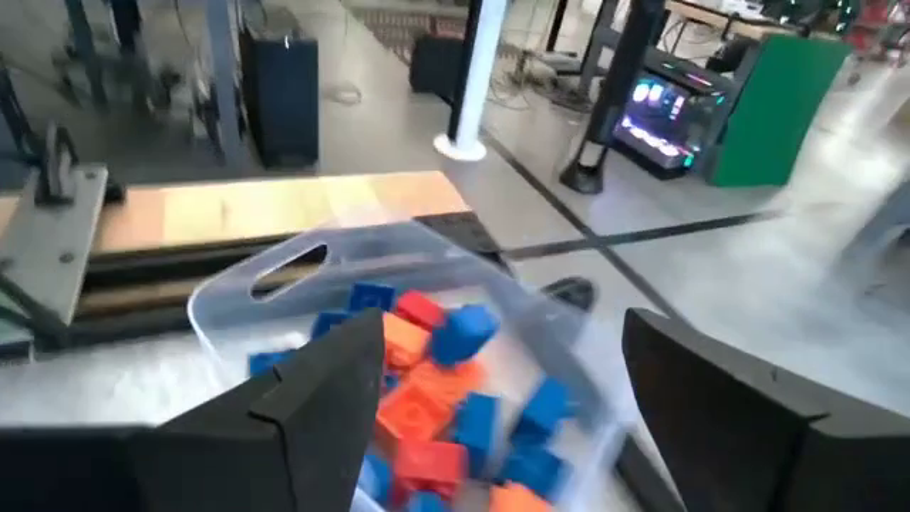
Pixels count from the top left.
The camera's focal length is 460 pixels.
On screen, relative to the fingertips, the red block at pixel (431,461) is lower.
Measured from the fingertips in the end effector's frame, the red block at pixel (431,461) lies 2.0 cm to the left, 10.7 cm down and 6.8 cm forward.
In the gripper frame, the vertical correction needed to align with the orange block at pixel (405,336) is 8.3 cm down.
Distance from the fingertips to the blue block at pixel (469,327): 15.2 cm.
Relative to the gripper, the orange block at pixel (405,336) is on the left.
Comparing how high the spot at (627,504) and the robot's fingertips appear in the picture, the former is lower.
